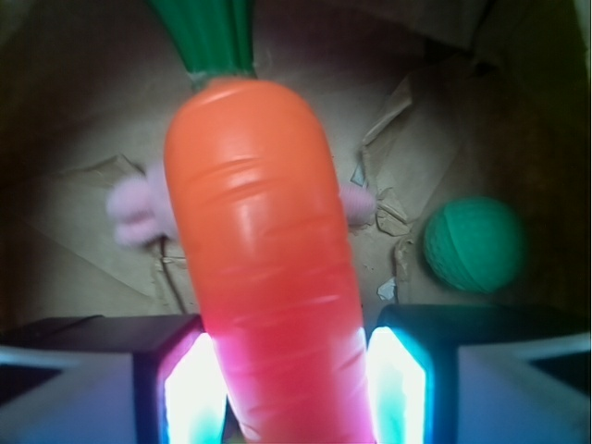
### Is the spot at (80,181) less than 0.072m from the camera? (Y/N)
N.

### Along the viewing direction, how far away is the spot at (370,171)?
0.146m.

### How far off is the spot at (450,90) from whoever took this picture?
0.139m.

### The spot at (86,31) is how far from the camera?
0.113m.

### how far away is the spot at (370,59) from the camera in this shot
0.141m.

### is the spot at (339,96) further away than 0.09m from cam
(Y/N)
Y.

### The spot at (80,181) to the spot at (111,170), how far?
0.017m.

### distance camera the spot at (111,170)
0.146m.

